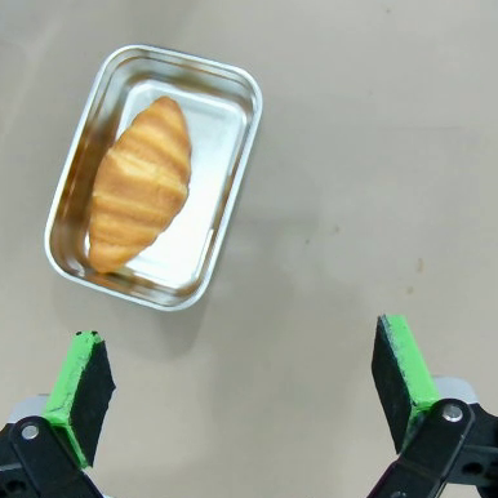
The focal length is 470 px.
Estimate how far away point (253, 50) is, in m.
0.39
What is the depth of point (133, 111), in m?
0.39
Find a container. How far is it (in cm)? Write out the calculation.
Position in the image: (168, 278)
Edges: (71, 148), (235, 201)
Apparent span = √((235 − 71)² + (201 − 148)²) = 172 px
Real span ≈ 13.2 cm
Depth = focal length × real span ÷ apparent span = 470 × 13.2 ÷ 172 = 36.1 cm
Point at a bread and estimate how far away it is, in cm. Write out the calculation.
Position in the image: (142, 178)
Edges: (89, 247), (186, 130)
Apparent span = √((186 − 89)² + (247 − 130)²) = 152 px
Real span ≈ 11.9 cm
Depth = focal length × real span ÷ apparent span = 470 × 11.9 ÷ 152 = 36.8 cm
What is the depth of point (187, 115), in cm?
38.4
